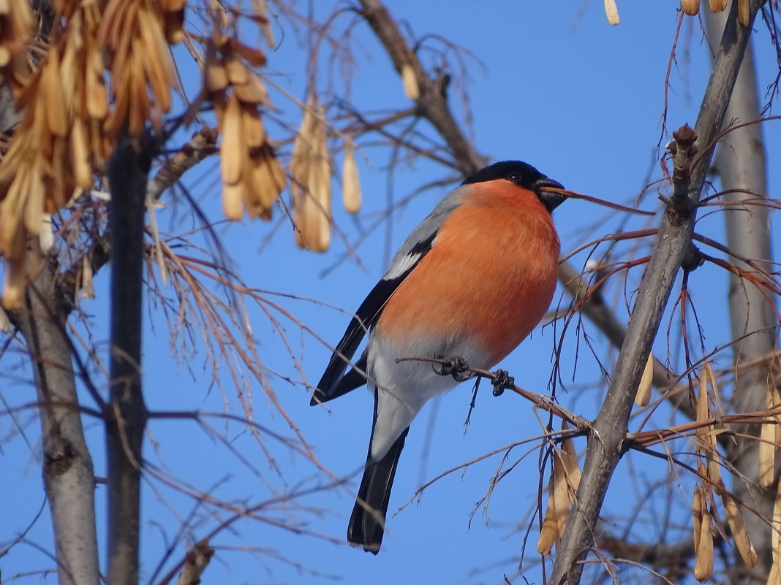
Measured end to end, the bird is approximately 15 centimeters.
